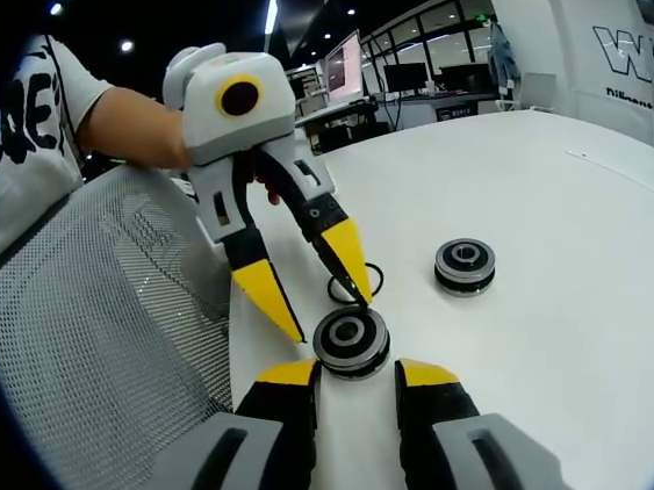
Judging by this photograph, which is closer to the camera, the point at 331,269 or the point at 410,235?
the point at 331,269

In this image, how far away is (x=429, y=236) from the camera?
203 millimetres

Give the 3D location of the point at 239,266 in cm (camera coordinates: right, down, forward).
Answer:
(-4.7, 1.1, 12.6)

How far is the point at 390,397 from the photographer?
0.340ft

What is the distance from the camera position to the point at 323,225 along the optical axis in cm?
13.8

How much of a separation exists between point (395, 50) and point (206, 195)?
481.0 cm

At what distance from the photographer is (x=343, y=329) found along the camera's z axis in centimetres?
12.8

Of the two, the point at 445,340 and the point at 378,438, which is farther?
the point at 445,340

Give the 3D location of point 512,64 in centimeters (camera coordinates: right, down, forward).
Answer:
(158.7, -162.6, 124.1)

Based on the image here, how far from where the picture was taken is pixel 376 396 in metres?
0.107

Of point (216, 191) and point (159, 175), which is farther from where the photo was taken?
point (159, 175)

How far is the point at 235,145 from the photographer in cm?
14.6

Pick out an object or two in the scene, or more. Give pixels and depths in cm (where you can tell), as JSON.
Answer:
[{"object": "metal wheel", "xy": [352, 344], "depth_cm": 11.7}, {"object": "loose rubber ring", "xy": [381, 274]}]

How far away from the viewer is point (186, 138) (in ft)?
0.406

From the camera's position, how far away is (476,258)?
0.439ft

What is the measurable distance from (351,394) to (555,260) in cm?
17.3

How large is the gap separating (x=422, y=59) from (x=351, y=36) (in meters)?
3.714

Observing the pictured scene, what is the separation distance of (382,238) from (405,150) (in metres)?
0.310
